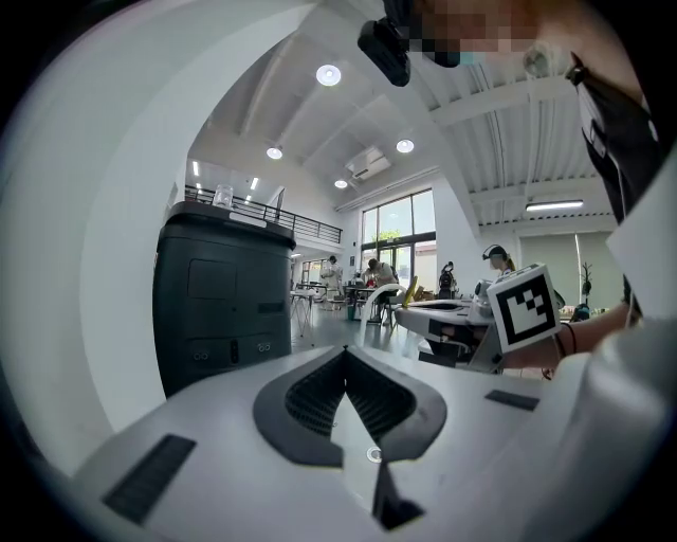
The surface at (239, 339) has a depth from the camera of 48.5 cm.
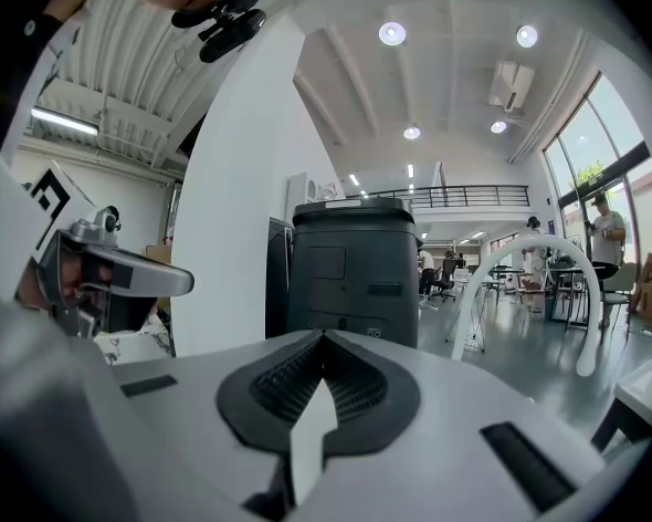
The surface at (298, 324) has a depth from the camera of 67.0 cm.
